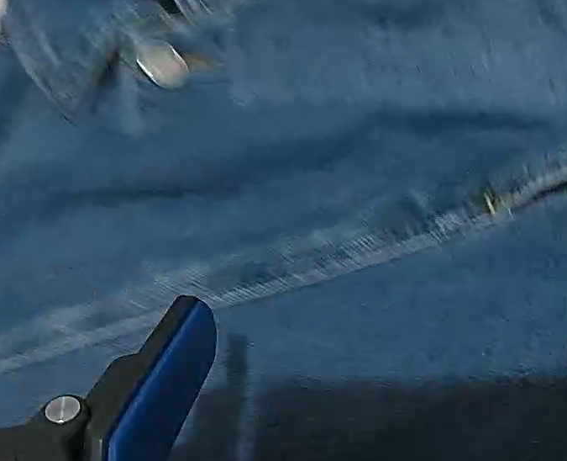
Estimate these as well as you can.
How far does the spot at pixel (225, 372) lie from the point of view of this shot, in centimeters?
It's roughly 15.5 cm from the lens.
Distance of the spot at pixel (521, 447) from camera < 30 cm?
Yes
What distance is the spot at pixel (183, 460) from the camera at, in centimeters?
Approximately 14.4 cm.
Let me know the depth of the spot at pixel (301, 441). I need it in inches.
Approximately 5.6 in.
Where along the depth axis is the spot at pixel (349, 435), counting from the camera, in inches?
It's about 5.5 in away.
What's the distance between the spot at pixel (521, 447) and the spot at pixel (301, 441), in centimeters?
Roughly 6.2 cm.
